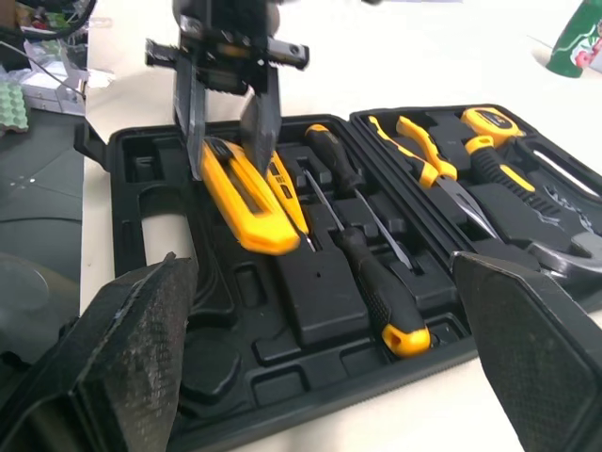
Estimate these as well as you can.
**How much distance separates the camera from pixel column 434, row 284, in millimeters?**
216

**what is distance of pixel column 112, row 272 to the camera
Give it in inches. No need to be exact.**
8

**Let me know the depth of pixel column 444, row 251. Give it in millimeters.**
229

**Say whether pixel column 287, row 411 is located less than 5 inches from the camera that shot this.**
no

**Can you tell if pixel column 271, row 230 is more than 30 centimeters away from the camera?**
no

